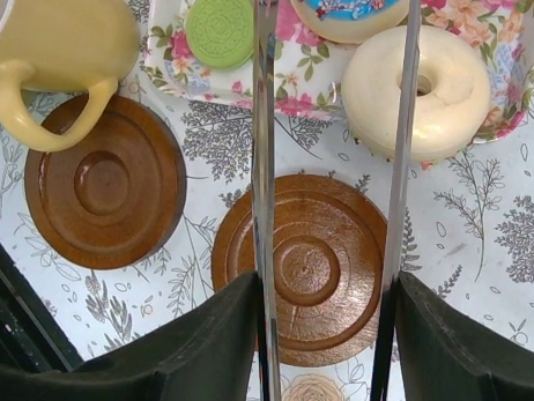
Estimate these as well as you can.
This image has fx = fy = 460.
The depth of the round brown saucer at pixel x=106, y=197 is 28 cm.
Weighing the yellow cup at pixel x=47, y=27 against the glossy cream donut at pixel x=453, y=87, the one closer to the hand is the glossy cream donut.
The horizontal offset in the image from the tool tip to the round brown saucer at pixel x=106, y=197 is 14 cm to the left.
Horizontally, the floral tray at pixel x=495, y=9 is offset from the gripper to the right.
